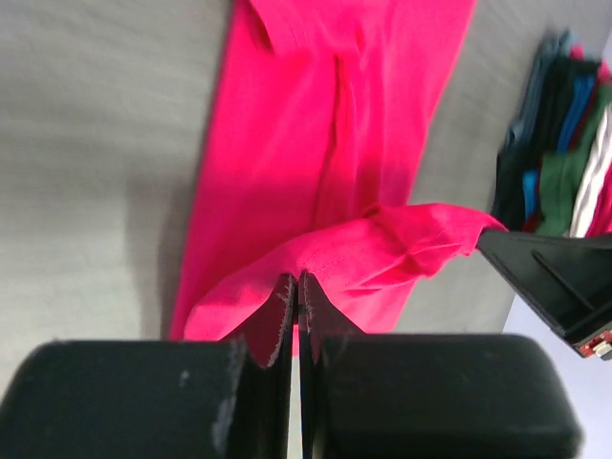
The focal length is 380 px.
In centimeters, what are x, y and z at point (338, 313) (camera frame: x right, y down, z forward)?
(0.8, 2.1, 9.7)

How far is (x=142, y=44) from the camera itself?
15.8 centimetres

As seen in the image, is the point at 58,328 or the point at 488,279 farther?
the point at 488,279

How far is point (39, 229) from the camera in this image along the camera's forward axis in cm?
15.3

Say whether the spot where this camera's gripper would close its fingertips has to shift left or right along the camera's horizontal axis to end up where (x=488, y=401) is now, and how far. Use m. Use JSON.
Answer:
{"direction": "right", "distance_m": 0.018}

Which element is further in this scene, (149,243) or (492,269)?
(492,269)

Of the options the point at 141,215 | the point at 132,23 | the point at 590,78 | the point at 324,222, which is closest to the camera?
the point at 132,23

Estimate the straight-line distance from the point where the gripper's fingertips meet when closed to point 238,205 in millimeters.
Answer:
79

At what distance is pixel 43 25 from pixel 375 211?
0.621 ft

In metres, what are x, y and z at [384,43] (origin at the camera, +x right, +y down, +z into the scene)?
(0.051, -0.123, 0.245)

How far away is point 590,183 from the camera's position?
1.341ft

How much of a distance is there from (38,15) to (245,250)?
139mm

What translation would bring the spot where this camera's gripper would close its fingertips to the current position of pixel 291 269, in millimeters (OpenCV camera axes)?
(-5, 1, 45)

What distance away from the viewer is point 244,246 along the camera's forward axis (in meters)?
0.22

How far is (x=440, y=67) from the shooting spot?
0.30 metres

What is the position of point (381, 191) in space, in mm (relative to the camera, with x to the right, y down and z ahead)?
(57, -31, 289)

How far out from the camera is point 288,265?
7.73 inches

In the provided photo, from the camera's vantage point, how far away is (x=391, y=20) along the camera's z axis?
0.25 metres

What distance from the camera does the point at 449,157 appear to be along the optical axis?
1.198ft

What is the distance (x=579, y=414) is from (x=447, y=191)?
1.925 ft

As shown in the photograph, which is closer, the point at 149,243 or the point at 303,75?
the point at 149,243

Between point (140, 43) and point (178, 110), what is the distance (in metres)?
0.03

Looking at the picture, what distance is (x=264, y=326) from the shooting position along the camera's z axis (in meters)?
0.09

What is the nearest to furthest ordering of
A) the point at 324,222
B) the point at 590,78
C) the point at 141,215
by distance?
the point at 141,215 → the point at 324,222 → the point at 590,78

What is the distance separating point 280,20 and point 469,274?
16.56 inches

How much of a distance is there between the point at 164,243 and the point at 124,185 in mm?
37

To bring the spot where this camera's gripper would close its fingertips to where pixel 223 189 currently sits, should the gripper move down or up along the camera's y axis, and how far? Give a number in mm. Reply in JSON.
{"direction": "up", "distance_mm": 41}
